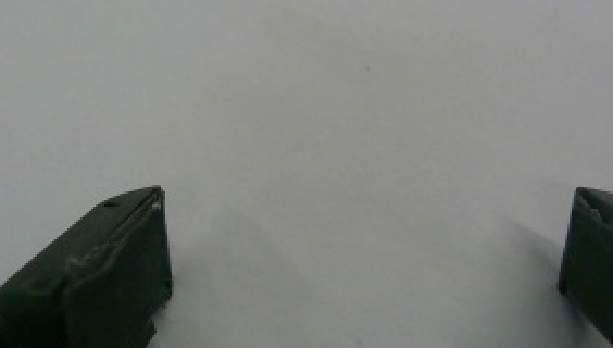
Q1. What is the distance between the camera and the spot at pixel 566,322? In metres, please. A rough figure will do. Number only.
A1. 0.10

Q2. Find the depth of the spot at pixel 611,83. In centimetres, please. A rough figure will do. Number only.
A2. 13

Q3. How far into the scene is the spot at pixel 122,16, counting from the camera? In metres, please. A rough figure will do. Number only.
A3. 0.15

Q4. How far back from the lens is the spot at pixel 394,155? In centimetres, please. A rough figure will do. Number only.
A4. 12

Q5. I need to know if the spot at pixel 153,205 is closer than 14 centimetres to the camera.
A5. Yes.

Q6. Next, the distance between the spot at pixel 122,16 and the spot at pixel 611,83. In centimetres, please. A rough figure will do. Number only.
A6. 15

